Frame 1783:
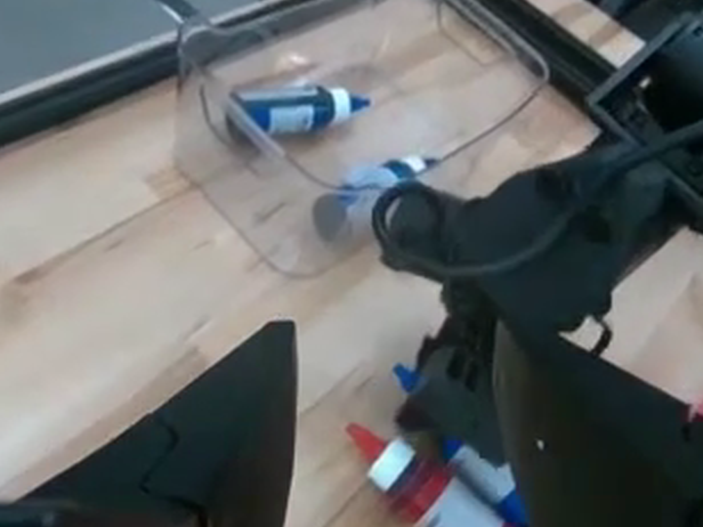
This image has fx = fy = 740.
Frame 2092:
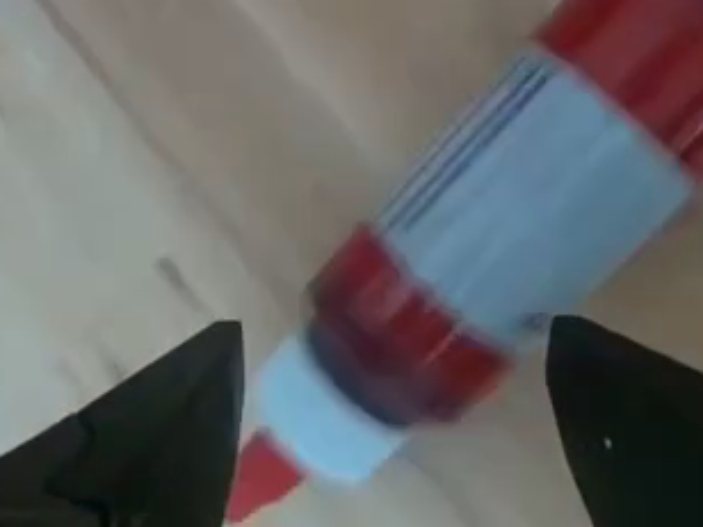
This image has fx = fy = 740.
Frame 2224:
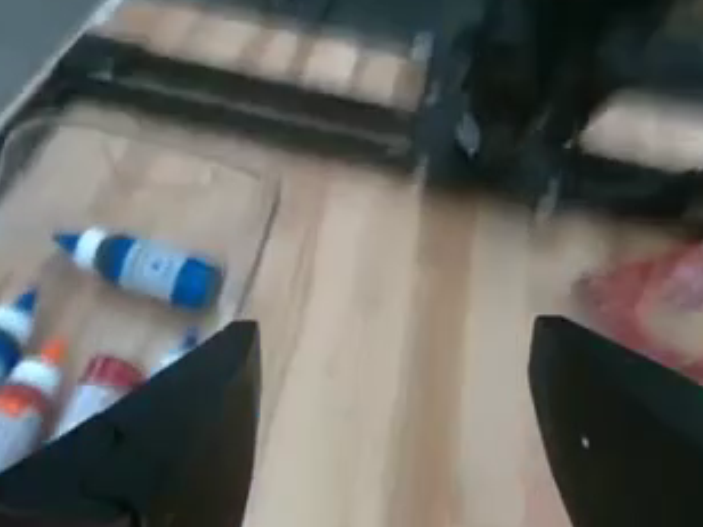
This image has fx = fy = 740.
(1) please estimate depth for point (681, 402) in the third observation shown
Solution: 7.8 cm
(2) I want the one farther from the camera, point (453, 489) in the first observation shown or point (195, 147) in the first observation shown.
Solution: point (195, 147) in the first observation shown
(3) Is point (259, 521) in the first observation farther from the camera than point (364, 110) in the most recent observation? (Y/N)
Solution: N
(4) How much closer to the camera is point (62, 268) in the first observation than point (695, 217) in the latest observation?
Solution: 18.0 cm
